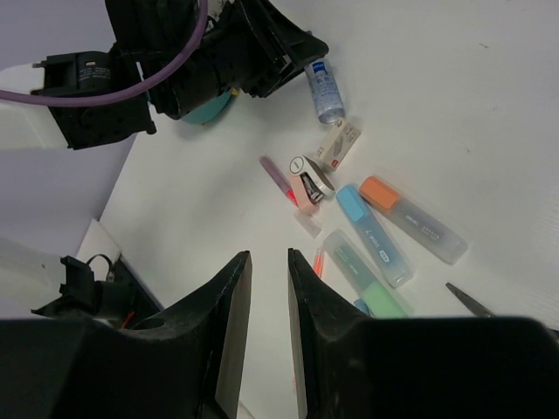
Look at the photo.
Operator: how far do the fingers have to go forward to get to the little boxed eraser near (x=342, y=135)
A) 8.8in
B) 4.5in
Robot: A) 8.8in
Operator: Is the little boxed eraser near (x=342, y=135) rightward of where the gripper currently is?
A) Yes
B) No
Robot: A) Yes
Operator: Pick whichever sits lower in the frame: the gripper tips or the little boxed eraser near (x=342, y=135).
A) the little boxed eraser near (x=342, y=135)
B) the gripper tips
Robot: B) the gripper tips
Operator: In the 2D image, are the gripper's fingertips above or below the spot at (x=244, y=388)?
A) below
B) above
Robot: B) above
